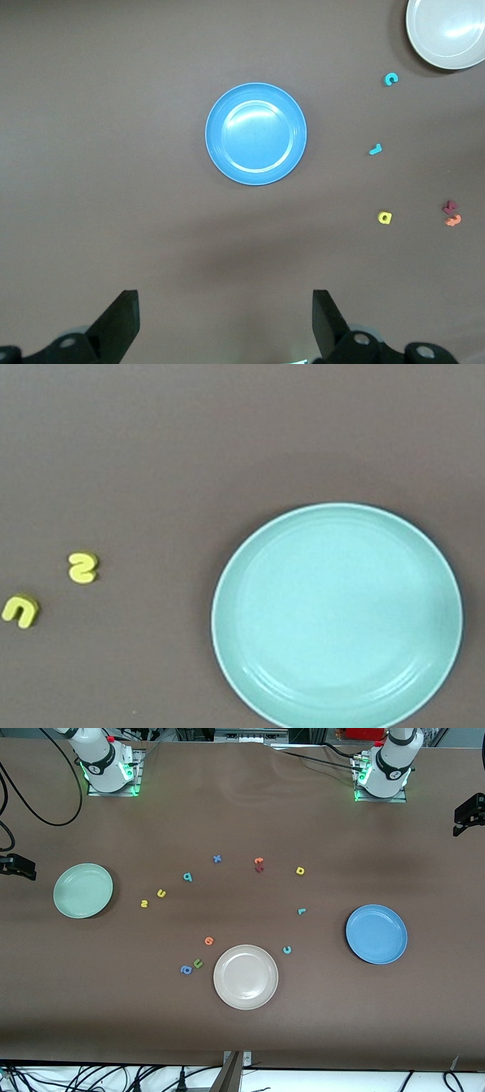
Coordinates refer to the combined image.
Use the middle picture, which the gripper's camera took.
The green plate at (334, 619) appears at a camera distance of 21 inches.
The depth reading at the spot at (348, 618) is 21 inches.
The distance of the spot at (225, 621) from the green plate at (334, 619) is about 3 inches.
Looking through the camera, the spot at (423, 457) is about 19 inches away.
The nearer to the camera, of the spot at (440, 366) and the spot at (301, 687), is the spot at (440, 366).
